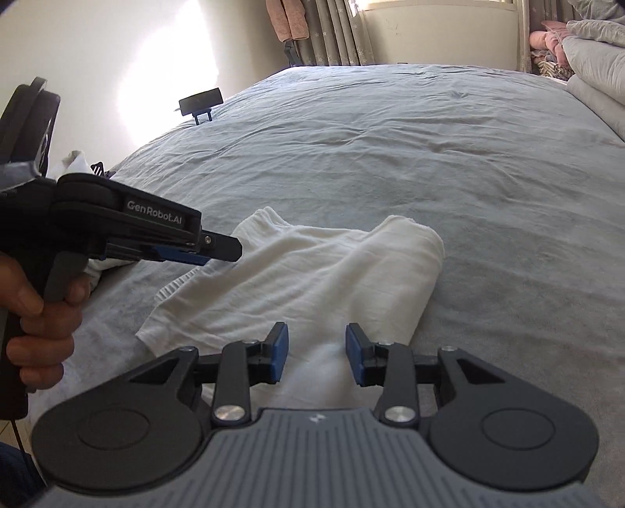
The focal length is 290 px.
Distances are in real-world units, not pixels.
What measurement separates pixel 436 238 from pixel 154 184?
56.0 cm

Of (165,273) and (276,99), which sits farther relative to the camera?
(276,99)

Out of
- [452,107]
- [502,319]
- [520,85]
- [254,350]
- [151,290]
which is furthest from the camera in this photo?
[520,85]

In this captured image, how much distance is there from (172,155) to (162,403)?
75.9 cm

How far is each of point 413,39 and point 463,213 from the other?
2.353 meters

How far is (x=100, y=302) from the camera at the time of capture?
0.905 feet

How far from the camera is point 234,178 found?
42.9cm

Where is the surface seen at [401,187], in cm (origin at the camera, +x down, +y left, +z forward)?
(-8.2, -9.8, 31.2)

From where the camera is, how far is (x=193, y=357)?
7.7cm

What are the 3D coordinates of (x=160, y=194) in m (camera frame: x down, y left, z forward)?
(-0.121, 0.288, 0.477)

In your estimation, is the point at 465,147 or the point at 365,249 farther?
the point at 465,147

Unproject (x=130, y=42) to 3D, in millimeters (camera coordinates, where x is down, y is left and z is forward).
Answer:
(-1347, 1143, 1131)

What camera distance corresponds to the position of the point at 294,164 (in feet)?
1.371

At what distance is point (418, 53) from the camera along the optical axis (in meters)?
1.798

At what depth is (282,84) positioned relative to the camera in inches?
47.14

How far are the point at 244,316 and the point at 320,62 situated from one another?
2.647 metres

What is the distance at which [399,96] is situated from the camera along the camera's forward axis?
0.641 m

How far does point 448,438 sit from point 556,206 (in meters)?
0.319

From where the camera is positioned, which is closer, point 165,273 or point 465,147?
point 165,273

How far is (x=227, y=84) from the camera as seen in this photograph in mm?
1857

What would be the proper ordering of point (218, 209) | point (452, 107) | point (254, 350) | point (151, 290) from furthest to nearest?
point (452, 107)
point (218, 209)
point (151, 290)
point (254, 350)

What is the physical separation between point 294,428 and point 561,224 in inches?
12.18

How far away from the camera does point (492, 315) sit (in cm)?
17.3
